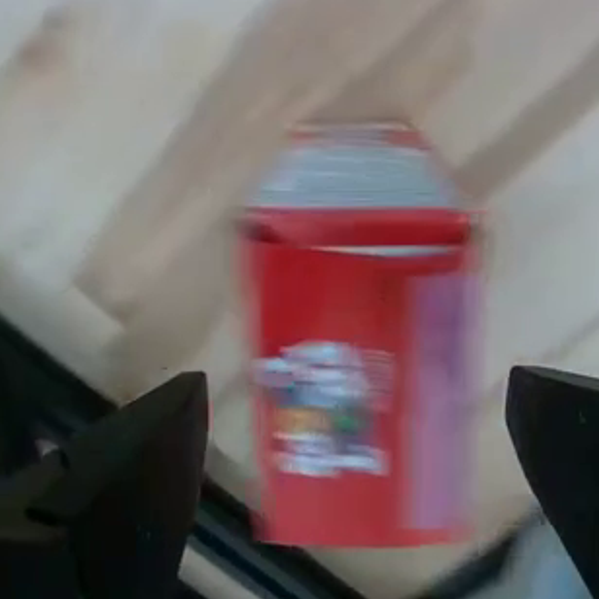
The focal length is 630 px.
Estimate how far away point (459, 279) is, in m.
0.104
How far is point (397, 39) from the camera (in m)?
0.204
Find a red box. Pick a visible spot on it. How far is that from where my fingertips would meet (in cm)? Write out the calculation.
Where the fingertips would meet: at (356, 400), depth ≈ 11.0 cm
Red box: at (358, 222), depth ≈ 10.1 cm
Ahead = object depth − fingertip depth = 10.1 − 11.0 = -0.9 cm
Right of the fingertips ≈ 0.0 cm
Down from the fingertips ≈ -3.0 cm
Total distance = √(ahead² + right² + down²) = √((-0.9)² + 0.0² + (-3.0)²) = 3.1 cm
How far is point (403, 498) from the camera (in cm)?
11.6
